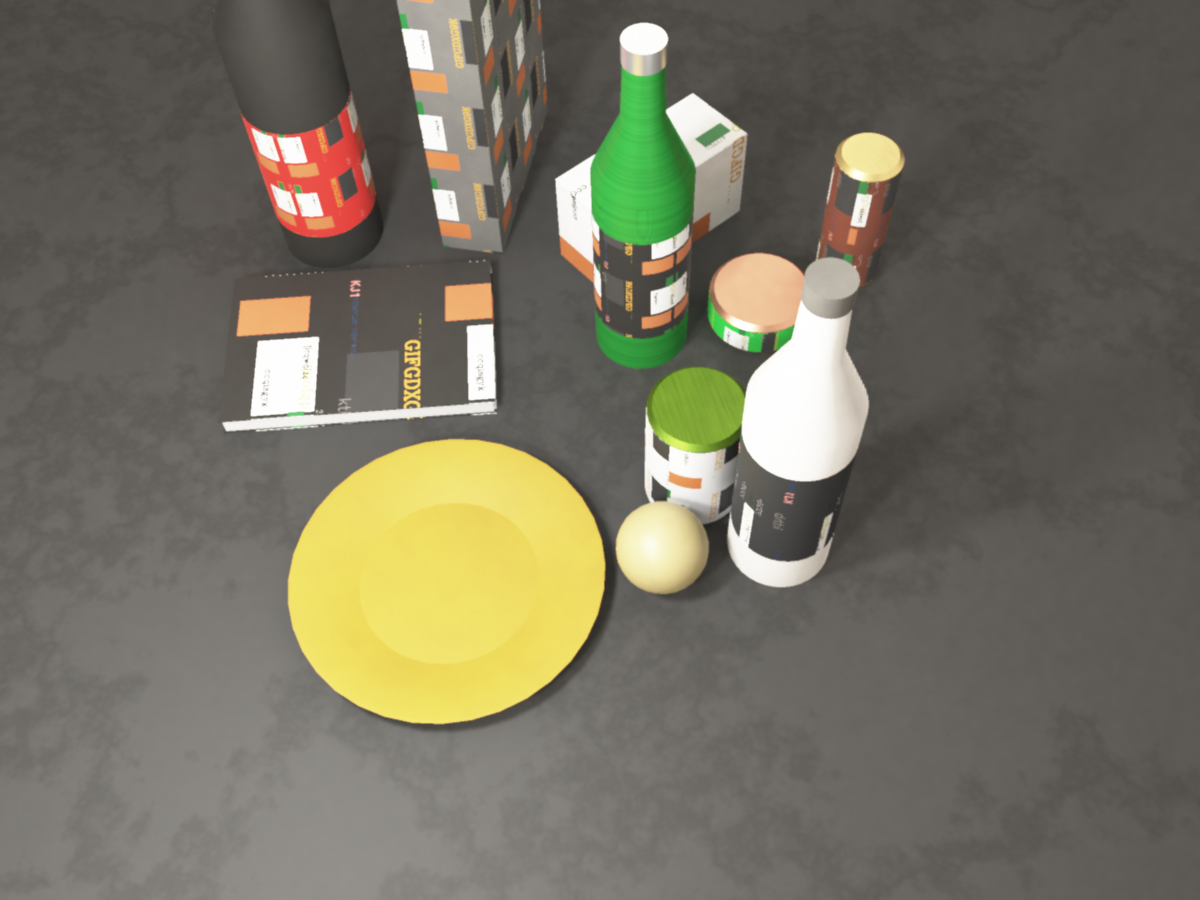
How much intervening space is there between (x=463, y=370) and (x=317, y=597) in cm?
22.2

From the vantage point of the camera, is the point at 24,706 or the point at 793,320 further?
the point at 793,320

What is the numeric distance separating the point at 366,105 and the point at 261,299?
0.863 ft

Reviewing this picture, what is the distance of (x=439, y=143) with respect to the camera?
98.9cm

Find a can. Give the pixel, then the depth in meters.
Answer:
(755, 301), 1.009 meters

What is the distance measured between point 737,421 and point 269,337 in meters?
0.413

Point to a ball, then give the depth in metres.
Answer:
[662,547], 0.856 metres

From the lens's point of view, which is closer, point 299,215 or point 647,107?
point 647,107

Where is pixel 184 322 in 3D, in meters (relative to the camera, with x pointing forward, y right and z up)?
(1.056, -0.356, 0.109)

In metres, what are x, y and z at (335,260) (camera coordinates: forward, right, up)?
(1.078, -0.231, 0.166)

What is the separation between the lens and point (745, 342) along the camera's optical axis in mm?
1011

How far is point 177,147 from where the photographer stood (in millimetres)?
1172

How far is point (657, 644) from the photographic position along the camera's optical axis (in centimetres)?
88.5

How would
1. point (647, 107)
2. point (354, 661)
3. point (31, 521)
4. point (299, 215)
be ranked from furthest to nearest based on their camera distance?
point (299, 215) > point (31, 521) > point (354, 661) > point (647, 107)

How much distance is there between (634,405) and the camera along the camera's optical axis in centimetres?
99.8

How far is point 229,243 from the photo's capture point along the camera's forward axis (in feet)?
3.621

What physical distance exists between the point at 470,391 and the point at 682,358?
178 millimetres

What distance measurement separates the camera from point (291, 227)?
1051 mm

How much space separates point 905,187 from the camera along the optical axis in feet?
3.681
